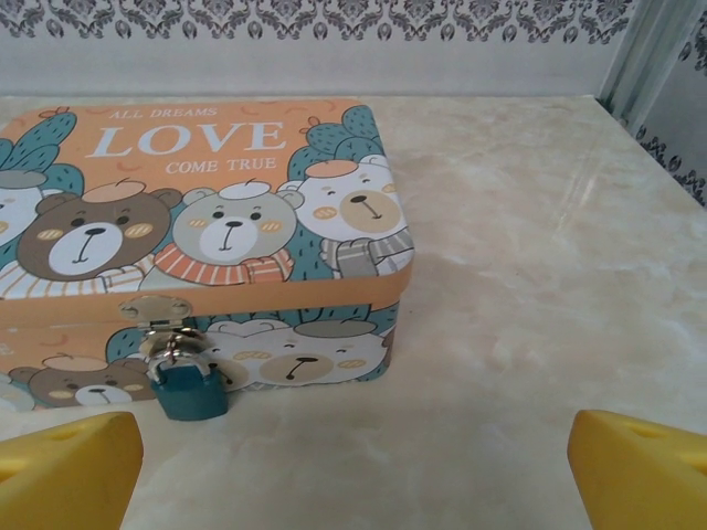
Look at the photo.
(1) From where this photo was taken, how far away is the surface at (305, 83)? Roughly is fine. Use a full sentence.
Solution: The estimated depth of the surface at (305, 83) from the camera is 43 centimetres.
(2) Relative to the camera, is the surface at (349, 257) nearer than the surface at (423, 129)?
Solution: yep
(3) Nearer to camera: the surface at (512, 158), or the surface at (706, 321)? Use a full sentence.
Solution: Comparing how far the surface at (512, 158) and the surface at (706, 321) are from the camera, the nearer is the surface at (706, 321).
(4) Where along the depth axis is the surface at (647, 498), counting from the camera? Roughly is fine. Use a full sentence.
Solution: Along the camera's viewing axis, the surface at (647, 498) is 7 centimetres out.
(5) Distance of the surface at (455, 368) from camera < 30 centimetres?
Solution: yep
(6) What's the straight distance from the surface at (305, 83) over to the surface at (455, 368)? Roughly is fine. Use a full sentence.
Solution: The distance separating the surface at (305, 83) and the surface at (455, 368) is roughly 34 centimetres.
